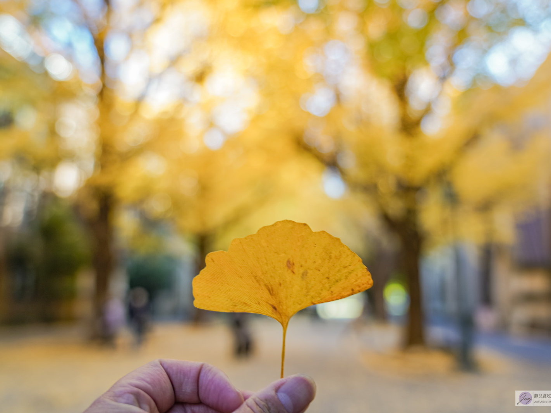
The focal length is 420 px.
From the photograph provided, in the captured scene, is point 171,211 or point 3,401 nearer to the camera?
point 3,401

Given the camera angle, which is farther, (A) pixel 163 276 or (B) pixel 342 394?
(A) pixel 163 276

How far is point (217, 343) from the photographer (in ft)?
45.8

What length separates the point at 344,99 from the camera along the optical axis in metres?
9.49

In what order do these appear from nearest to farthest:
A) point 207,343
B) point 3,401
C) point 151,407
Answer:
point 151,407 < point 3,401 < point 207,343

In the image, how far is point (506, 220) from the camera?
1652 cm

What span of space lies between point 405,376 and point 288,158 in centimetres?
595

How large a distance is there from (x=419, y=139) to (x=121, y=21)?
6.63 meters

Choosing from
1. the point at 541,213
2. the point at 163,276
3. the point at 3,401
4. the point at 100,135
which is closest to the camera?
the point at 3,401

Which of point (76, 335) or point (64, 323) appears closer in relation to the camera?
point (76, 335)

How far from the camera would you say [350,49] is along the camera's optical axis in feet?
26.9

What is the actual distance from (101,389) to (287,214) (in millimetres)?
16645

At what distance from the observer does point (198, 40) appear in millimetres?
9216

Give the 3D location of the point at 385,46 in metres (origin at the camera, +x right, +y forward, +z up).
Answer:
(1.24, 4.80, 1.81)

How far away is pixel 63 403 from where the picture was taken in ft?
19.5

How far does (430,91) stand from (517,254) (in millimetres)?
12468

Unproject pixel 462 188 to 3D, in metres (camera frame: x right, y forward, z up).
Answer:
(5.25, 11.99, 0.51)

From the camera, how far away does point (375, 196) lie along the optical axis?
9.98 meters

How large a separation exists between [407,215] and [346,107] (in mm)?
3104

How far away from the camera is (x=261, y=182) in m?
18.9

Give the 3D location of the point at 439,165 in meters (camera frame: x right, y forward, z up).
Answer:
(3.43, 8.89, 0.85)

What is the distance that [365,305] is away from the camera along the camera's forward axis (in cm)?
1561

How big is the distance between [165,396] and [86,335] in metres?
16.0
